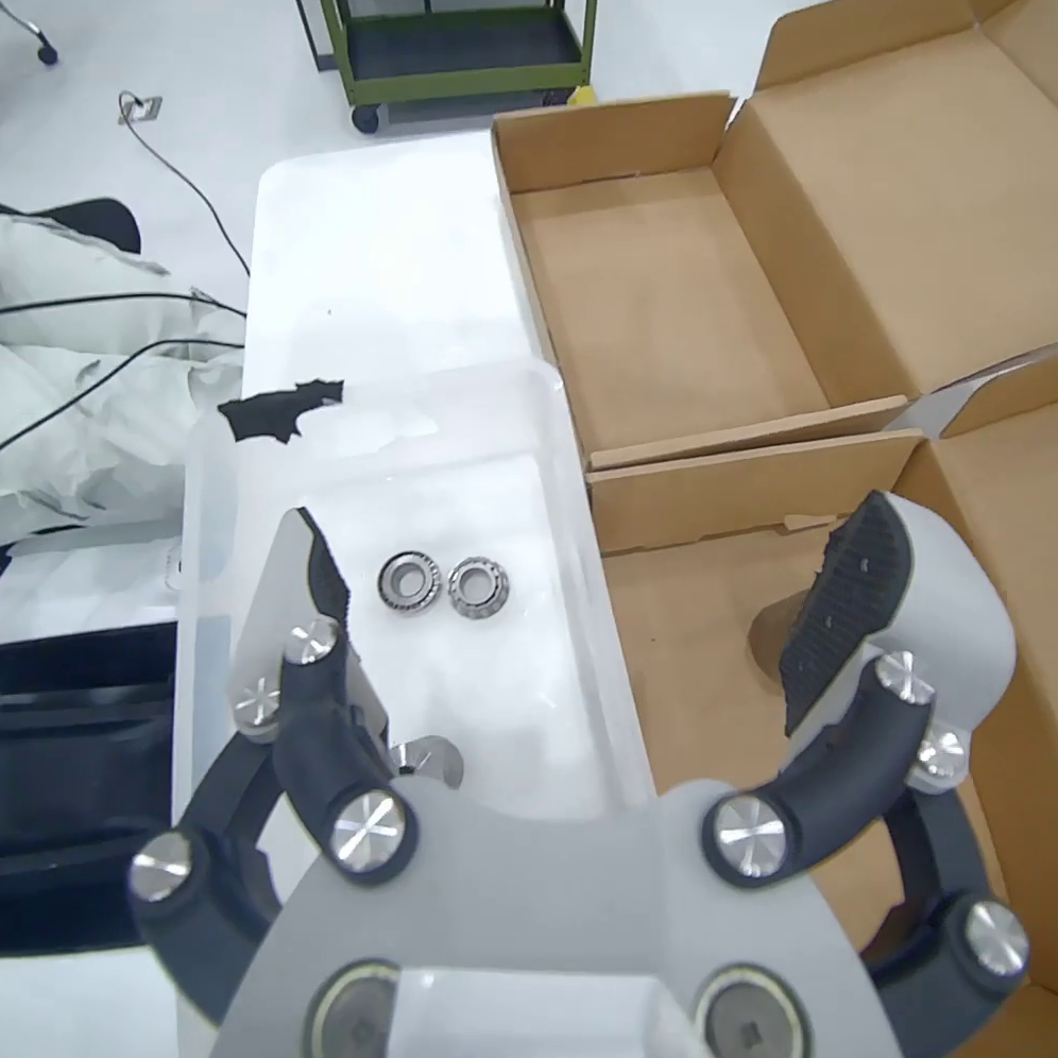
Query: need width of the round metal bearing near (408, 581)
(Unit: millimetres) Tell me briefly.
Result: A grasp on the round metal bearing near (408, 581) requires a jaw opening of about 37mm.
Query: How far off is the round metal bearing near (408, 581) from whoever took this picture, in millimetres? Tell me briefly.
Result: The distance from the camera to the round metal bearing near (408, 581) is 320mm.
